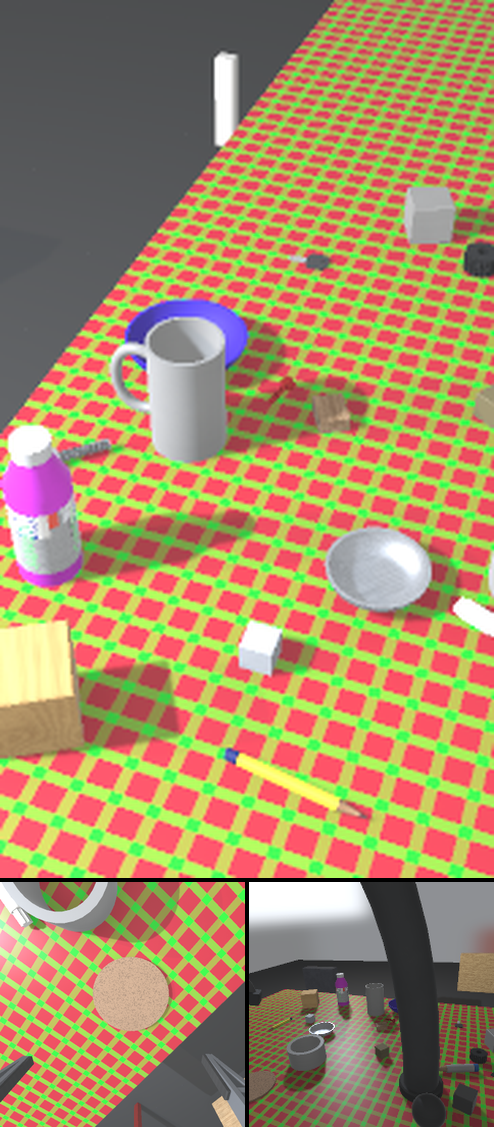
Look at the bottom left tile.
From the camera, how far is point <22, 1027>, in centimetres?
Somewhere near 23.0 centimetres.
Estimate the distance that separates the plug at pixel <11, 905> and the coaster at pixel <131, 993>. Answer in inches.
My estimate is 6.2 inches.
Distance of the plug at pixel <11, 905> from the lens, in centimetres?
Its depth is about 17.2 centimetres.
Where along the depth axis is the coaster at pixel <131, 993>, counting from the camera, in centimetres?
I'd estimate 19.8 centimetres.
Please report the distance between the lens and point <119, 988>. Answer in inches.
About 7.8 inches from the camera.
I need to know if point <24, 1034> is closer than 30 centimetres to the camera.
Yes.
